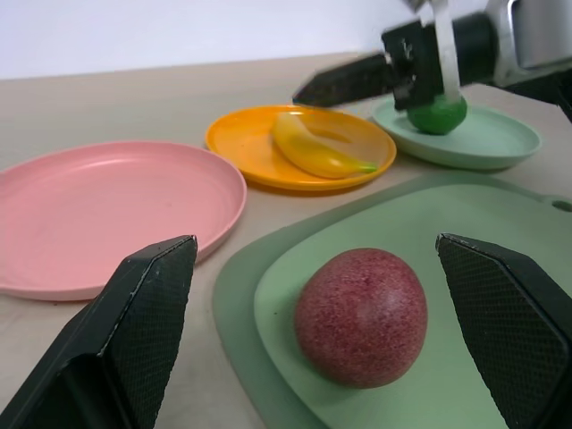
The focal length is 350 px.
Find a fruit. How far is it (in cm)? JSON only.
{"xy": [360, 317], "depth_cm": 14.3}
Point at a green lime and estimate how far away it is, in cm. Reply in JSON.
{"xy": [438, 118], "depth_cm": 40.0}
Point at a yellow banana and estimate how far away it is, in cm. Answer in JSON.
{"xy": [305, 149], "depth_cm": 33.3}
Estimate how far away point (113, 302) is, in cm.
6.4
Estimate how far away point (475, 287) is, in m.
0.083
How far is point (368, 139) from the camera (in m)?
0.388
